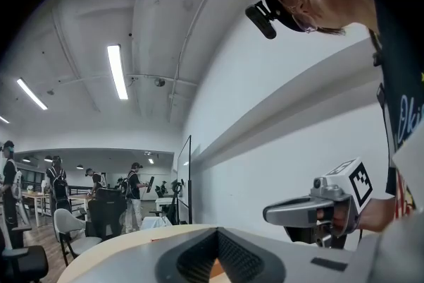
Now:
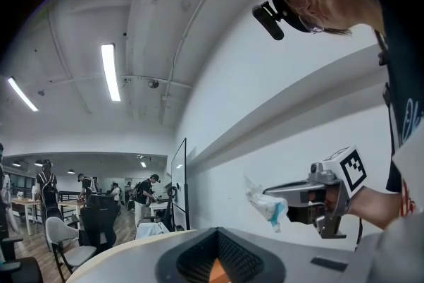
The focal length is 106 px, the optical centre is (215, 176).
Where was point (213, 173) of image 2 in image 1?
[216, 171]
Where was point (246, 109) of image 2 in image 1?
[247, 107]
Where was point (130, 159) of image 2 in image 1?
[138, 156]
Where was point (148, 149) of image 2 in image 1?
[155, 146]
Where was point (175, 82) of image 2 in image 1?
[181, 81]
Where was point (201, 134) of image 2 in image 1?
[205, 131]
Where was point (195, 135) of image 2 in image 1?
[200, 132]
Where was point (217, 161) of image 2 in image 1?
[221, 159]
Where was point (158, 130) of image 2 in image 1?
[165, 127]
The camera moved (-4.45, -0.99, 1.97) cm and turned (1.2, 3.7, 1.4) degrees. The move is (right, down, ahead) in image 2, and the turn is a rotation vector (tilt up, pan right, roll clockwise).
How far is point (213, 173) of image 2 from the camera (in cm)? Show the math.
Match in image 1: (216, 171)
Lens distortion: small
Without the rotation = (216, 171) rotated by (-1.2, -3.7, -1.4) degrees = (209, 173)
Shift in x = 209 - 213 = -4 px, too small to triangulate
Depth by eye ≈ 124.3 cm
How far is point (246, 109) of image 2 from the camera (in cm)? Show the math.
Match in image 1: (247, 107)
Lens distortion: too large to triangulate
Depth by eye ≈ 55.5 cm
